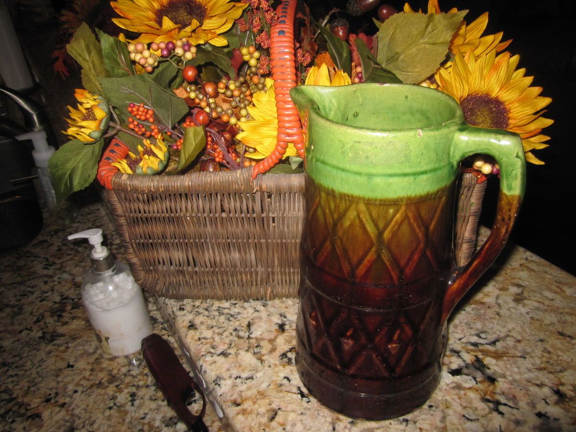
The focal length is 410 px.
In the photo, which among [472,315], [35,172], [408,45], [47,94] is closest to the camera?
[408,45]

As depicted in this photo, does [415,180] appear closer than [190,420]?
Yes

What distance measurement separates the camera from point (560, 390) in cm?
42

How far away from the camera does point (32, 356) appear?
0.56 metres

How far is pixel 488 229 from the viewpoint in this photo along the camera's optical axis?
735mm

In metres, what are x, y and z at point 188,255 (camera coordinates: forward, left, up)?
(0.54, 0.13, -0.05)

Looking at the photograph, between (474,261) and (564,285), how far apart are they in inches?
12.7

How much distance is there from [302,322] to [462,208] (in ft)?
0.75

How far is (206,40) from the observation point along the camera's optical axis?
46cm

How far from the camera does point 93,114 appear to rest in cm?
49

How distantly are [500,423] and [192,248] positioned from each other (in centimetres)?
39

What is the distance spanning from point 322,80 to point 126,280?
0.37m

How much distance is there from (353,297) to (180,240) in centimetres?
28

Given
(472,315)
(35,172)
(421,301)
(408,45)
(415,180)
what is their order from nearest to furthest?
1. (415,180)
2. (421,301)
3. (408,45)
4. (472,315)
5. (35,172)

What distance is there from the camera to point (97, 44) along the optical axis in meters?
0.50

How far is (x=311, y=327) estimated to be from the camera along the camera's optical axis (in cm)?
39

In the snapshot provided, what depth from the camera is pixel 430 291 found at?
34 centimetres

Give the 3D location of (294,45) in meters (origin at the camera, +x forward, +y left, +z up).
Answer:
(0.41, -0.01, 0.17)

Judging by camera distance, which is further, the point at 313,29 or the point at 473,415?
the point at 313,29

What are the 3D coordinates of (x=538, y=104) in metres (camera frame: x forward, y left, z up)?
(0.40, -0.24, 0.11)

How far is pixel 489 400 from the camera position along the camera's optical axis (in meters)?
0.41

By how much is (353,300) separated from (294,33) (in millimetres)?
314

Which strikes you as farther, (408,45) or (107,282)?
(107,282)
